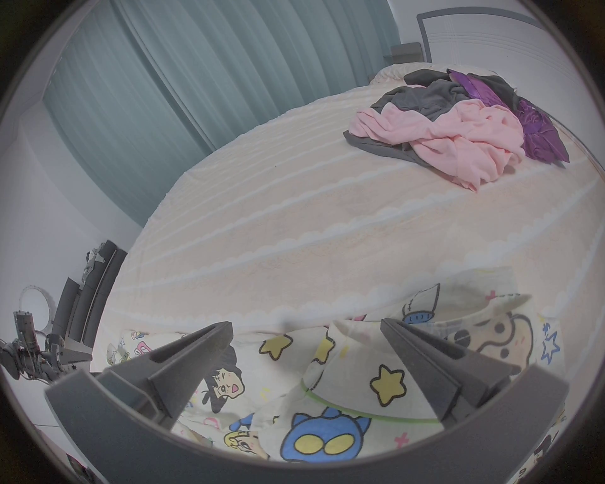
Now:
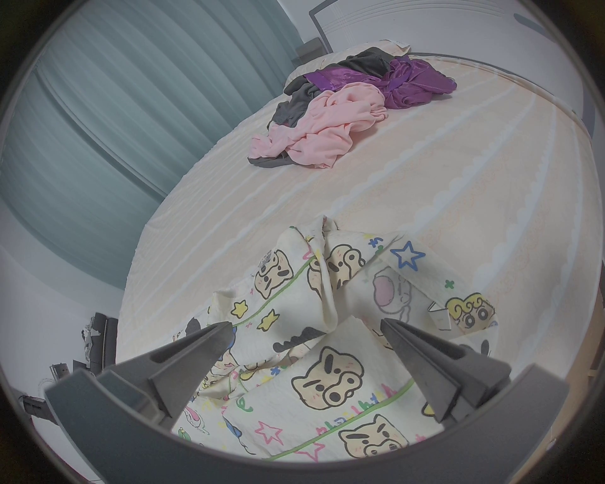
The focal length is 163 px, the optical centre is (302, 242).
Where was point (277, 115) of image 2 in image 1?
[398, 98]
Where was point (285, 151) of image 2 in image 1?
[409, 143]
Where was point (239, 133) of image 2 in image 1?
[319, 108]
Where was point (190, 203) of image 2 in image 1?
[246, 163]
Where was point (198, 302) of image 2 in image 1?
[236, 308]
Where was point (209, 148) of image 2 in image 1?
[274, 116]
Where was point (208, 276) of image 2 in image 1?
[262, 274]
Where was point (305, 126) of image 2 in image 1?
[455, 126]
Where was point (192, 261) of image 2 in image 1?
[236, 236]
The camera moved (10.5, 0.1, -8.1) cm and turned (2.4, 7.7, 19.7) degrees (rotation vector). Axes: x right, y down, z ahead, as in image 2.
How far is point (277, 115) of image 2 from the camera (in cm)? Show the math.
In image 1: (398, 98)
Lens distortion: too large to triangulate
Depth by eye ≈ 31.7 cm
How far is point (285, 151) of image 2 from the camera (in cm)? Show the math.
In image 1: (409, 143)
Lens distortion: too large to triangulate
Depth by eye ≈ 28.7 cm
